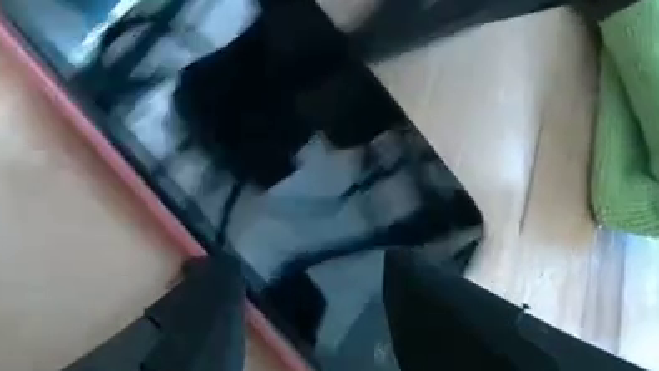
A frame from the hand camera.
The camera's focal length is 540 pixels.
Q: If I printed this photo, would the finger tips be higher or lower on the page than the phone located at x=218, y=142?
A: Lower.
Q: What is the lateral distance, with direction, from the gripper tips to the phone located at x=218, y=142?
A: Left by 21 mm.
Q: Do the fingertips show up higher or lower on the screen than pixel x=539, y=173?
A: Lower.
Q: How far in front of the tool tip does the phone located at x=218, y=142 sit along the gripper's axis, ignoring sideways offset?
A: About 14 mm.
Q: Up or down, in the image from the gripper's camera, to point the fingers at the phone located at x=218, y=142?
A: Up.
